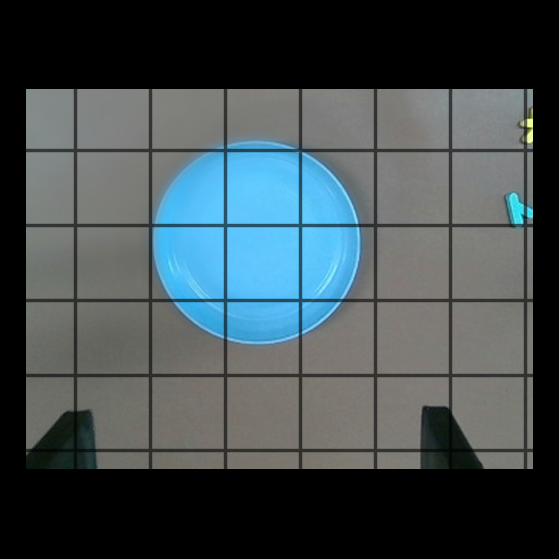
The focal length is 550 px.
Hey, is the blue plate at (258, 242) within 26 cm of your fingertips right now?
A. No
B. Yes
A. No
